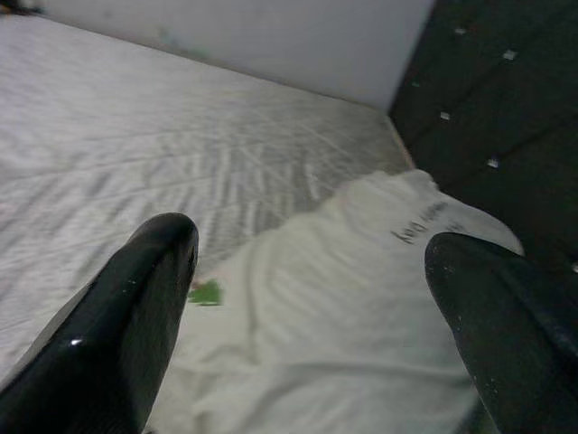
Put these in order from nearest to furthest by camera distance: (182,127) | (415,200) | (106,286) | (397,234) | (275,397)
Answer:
(106,286)
(275,397)
(397,234)
(415,200)
(182,127)

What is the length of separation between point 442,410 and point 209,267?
0.373 meters

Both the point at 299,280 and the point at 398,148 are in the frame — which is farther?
the point at 398,148

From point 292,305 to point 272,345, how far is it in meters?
0.049

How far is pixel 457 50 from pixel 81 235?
0.975m

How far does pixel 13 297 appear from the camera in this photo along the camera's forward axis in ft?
1.487

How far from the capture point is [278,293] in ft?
1.244

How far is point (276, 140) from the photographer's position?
97.2 centimetres

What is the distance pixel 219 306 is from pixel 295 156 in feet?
2.004

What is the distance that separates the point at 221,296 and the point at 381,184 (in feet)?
1.168

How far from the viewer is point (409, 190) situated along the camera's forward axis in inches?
23.76

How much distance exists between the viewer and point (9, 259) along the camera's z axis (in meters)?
0.492

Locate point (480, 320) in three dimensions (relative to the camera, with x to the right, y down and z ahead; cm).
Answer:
(4.0, 2.3, 7.8)

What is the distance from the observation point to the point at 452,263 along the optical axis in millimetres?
90

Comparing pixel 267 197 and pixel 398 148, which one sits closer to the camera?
pixel 267 197

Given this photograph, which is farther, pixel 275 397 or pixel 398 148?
pixel 398 148

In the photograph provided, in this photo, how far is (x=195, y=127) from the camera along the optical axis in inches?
35.83

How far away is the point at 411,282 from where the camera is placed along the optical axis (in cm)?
41.4

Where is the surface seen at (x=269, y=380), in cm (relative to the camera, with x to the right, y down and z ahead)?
(-1.9, 14.1, 31.1)

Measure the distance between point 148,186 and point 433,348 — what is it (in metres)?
0.552

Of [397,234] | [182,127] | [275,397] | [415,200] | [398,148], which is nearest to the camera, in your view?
[275,397]

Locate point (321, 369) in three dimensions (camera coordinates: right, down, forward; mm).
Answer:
(26, 135, 319)

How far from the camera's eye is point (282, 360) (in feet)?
1.055
